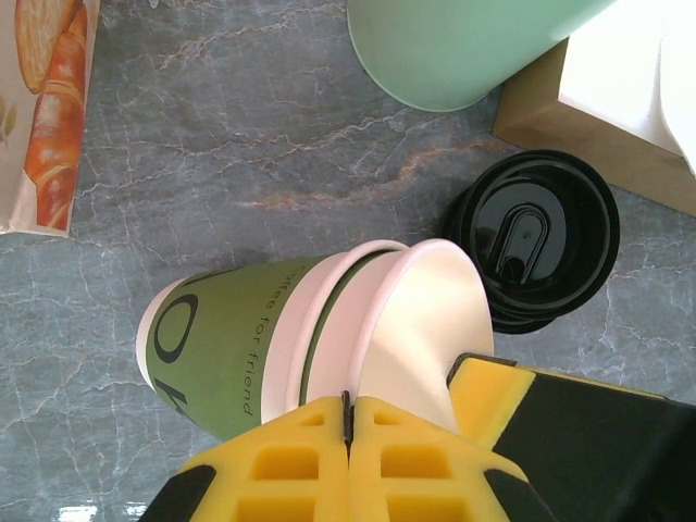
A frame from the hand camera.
**Question:** Please tell me the depth of the pale green cup @ <457, 49> as seen from the camera.
**Answer:** The camera's distance to the pale green cup @ <457, 49> comes out to 19.3 cm.

**Question:** How much distance lies between the pale green cup @ <457, 49> and the spot at <141, 418>, point to point?
**Answer:** A straight line from the pale green cup @ <457, 49> to the spot at <141, 418> would be 23.6 cm long.

**Question:** depth of the table @ <164, 163>
**Answer:** The distance from the camera to the table @ <164, 163> is 22.1 cm.

